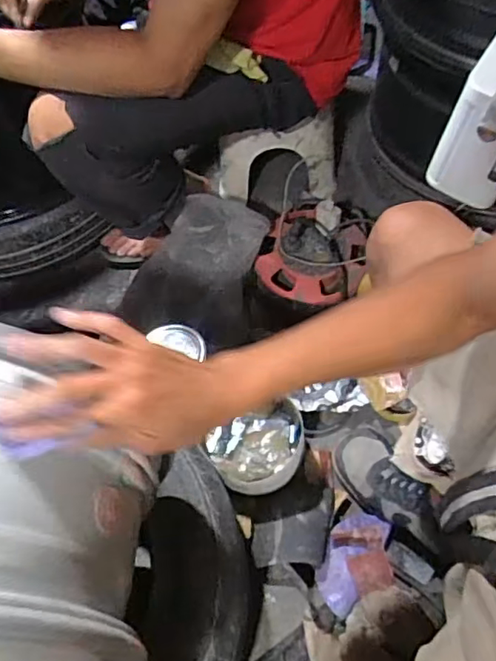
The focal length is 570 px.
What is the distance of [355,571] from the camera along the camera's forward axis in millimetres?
768

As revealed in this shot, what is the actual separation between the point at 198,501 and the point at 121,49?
1.765ft

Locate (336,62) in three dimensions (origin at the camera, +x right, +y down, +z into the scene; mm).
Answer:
(137, -415, 856)

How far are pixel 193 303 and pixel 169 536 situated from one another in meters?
0.42

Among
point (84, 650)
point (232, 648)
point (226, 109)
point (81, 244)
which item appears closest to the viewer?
point (84, 650)

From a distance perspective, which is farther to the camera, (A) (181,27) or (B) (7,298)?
(B) (7,298)

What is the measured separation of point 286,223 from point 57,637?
29.73 inches

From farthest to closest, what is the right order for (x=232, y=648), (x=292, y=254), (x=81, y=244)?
1. (x=81, y=244)
2. (x=292, y=254)
3. (x=232, y=648)

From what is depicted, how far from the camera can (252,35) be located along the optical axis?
755 mm

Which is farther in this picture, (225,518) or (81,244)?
(81,244)

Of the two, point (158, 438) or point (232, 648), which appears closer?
point (158, 438)

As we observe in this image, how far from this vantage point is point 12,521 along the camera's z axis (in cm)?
41.4

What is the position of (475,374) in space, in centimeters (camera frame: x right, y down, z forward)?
(24.3, 4.6, 59.3)

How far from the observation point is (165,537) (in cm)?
66.1

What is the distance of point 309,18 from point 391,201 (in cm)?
44.5

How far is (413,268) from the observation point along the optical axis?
1.889ft

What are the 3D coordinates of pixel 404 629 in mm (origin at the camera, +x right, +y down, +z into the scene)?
(194, 368, 699)

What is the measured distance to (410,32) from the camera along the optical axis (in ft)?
2.92

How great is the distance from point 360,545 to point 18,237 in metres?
0.74

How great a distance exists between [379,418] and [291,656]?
353mm

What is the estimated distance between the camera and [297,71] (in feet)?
2.73

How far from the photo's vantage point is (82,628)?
40.4cm

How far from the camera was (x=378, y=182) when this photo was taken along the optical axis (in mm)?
1123
